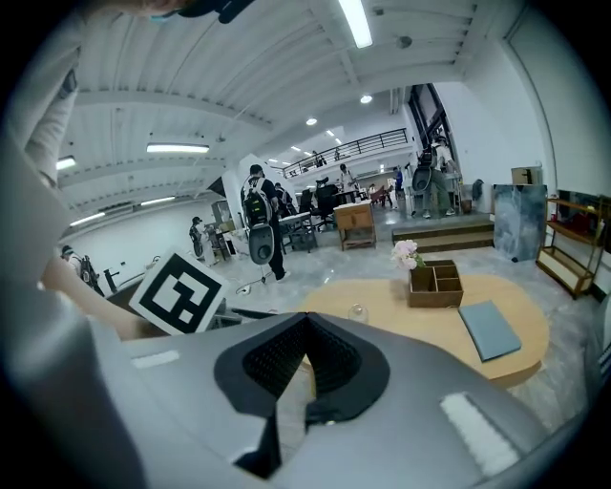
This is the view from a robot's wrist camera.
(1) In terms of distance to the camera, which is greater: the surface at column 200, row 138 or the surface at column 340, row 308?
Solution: surface at column 200, row 138
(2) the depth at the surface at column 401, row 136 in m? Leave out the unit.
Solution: 3.73
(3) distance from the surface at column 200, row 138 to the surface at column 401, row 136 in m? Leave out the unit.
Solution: 5.80
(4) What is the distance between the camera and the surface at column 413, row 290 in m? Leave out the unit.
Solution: 0.51
